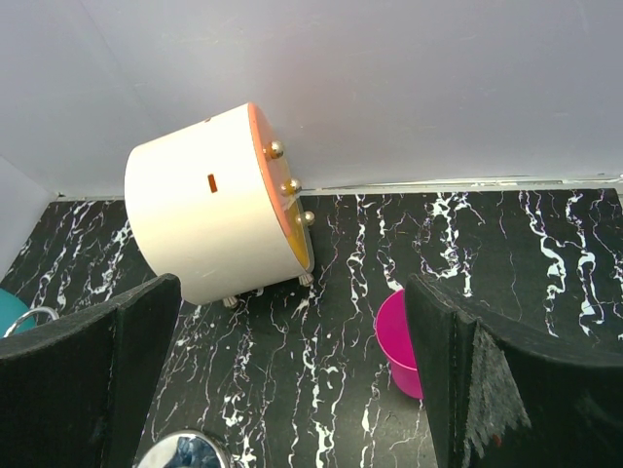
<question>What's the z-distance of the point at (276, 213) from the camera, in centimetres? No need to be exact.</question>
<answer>approximately 42 cm</answer>
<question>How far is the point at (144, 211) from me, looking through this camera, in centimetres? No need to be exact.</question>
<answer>approximately 43 cm</answer>
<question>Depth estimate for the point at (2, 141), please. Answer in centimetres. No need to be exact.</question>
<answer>approximately 76 cm</answer>
